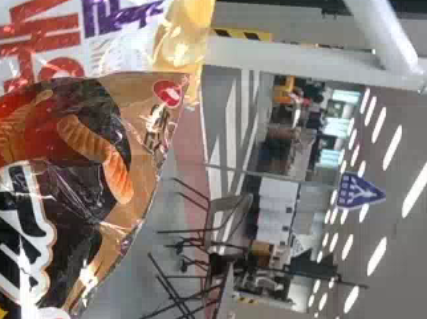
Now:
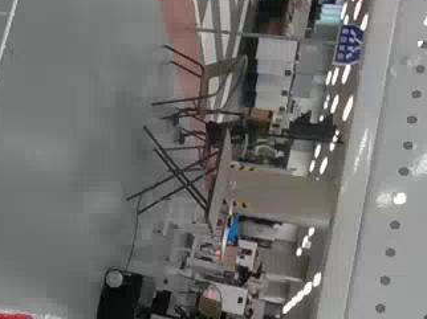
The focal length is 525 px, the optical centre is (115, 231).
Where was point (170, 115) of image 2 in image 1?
[174, 244]
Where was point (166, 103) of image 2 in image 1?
[171, 232]
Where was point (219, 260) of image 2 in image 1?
out of view
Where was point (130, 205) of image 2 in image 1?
out of view
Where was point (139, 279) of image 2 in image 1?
out of view
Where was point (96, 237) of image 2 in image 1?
out of view
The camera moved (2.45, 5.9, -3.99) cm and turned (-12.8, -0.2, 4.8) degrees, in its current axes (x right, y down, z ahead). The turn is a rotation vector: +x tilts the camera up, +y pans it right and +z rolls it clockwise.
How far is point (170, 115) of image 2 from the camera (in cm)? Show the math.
In image 1: (174, 244)
Lens distortion: small
Without the rotation = (174, 244) rotated by (12.8, 0.2, -4.8) degrees = (173, 120)
Disparity in y = 120 − 115 = 5 px, too small to triangulate
Depth ≈ 505.1 cm
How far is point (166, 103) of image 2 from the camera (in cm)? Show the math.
In image 1: (171, 232)
Lens distortion: small
Without the rotation = (171, 232) rotated by (12.8, 0.2, -4.8) degrees = (169, 108)
Disparity in y = 108 − 103 = 5 px, too small to triangulate
Depth ≈ 491.4 cm
